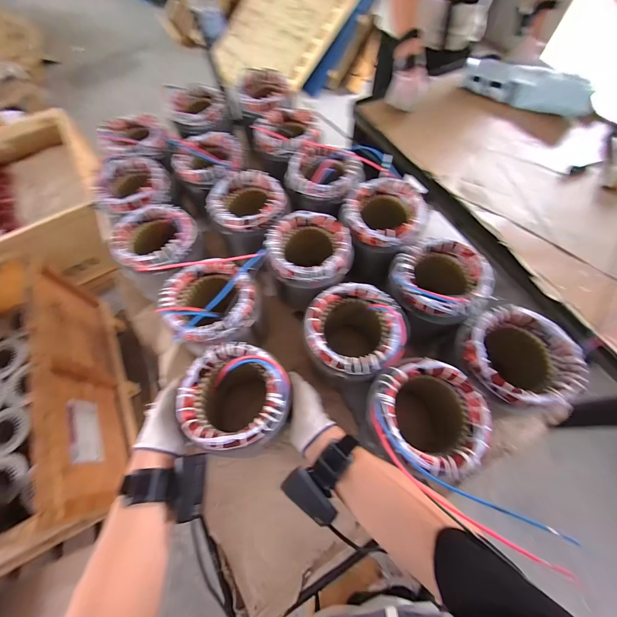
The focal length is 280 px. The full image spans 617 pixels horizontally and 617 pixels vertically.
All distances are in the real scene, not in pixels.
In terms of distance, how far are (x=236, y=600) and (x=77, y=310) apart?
1262 millimetres

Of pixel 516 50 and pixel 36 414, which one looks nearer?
pixel 36 414

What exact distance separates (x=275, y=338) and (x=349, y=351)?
0.570ft

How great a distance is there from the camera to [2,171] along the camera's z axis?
1.752 meters

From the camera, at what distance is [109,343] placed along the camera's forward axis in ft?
4.270

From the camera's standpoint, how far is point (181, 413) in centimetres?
36.9

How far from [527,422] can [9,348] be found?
5.400 ft

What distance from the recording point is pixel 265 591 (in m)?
0.406

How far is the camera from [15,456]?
35.00 inches

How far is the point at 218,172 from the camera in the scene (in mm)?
600

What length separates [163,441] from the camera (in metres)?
0.380

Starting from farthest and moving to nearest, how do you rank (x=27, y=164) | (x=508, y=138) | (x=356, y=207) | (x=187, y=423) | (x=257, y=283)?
(x=27, y=164) > (x=508, y=138) > (x=257, y=283) > (x=356, y=207) > (x=187, y=423)

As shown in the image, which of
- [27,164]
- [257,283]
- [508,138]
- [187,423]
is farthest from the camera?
[27,164]

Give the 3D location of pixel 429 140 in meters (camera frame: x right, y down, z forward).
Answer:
(0.381, -0.527, 0.877)

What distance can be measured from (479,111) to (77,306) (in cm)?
170.2

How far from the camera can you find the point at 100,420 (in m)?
1.047

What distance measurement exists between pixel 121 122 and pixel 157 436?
0.753 meters

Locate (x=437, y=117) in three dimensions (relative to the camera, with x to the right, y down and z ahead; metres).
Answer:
(0.423, -0.627, 0.917)

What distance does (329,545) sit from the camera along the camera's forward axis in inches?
16.94

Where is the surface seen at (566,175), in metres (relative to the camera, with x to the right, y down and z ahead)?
(0.713, -0.366, 0.772)

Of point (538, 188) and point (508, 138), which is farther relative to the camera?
point (508, 138)

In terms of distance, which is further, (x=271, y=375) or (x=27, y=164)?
(x=27, y=164)

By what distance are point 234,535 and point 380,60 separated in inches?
63.23
